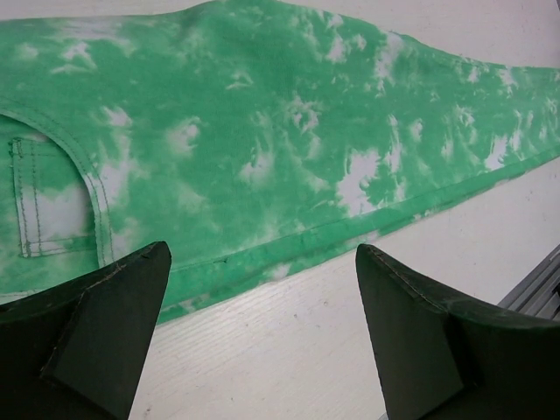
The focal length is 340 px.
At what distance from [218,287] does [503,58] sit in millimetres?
585

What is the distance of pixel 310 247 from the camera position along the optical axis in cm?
29.9

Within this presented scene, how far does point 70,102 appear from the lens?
0.20 meters

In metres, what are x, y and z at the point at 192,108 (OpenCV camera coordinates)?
(-0.056, -0.073, 0.237)

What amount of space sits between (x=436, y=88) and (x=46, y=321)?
0.45 m

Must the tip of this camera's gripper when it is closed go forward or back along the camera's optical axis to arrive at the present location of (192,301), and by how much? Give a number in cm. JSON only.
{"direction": "forward", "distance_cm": 9.4}

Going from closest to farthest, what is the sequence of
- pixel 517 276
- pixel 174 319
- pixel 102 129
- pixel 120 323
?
1. pixel 120 323
2. pixel 102 129
3. pixel 174 319
4. pixel 517 276

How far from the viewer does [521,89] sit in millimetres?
525

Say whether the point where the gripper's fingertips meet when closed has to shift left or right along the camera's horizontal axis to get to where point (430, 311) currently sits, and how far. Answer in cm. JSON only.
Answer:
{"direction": "right", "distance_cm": 4.2}

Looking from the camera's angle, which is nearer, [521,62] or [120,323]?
[120,323]

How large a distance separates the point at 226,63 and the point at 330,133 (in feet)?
0.35

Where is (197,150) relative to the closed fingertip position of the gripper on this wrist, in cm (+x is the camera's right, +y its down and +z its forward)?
(-4.6, -5.9, 8.5)

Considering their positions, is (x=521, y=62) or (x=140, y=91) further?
(x=521, y=62)

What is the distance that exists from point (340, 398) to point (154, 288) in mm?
254

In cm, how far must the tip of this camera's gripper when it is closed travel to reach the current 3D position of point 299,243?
14.4

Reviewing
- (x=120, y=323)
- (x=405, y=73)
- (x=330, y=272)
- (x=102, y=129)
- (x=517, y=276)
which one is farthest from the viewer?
(x=517, y=276)

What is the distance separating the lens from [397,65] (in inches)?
14.46

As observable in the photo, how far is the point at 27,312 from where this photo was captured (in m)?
0.07

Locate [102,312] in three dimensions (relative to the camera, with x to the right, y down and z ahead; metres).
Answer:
(-0.048, 0.028, 0.095)

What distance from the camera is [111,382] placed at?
0.10 metres

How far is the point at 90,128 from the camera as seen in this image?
0.670 feet

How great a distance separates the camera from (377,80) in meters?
0.35

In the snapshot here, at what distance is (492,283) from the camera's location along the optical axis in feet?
1.49

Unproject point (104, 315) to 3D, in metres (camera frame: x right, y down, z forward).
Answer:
(-0.048, 0.029, 0.096)

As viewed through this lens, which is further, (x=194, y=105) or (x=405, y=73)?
(x=405, y=73)

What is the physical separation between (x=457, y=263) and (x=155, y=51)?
1.317ft
